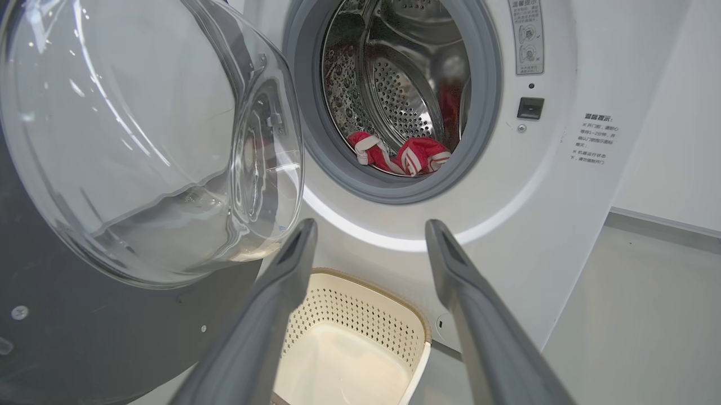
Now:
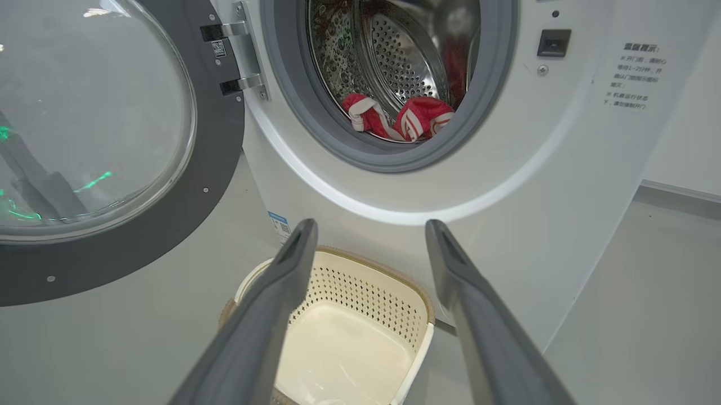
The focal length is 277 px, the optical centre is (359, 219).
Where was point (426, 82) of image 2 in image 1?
[422, 118]
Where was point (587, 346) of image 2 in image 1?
[572, 366]
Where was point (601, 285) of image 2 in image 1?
[585, 308]
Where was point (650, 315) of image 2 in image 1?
[631, 337]
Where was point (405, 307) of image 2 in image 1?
[404, 327]
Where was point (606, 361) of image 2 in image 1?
[590, 381]
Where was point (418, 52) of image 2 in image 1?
[415, 91]
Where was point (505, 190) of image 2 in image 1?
[492, 224]
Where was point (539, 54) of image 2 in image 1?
[519, 116]
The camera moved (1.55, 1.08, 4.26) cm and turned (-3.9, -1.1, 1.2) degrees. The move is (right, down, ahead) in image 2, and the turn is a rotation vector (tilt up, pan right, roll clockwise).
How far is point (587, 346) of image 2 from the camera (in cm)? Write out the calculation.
Same point in image 1: (572, 366)
Lens distortion: too large to triangulate
Estimated depth ≈ 47.0 cm
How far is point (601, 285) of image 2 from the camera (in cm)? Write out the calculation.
Same point in image 1: (585, 308)
Lens distortion: too large to triangulate
Estimated depth ≈ 56.7 cm
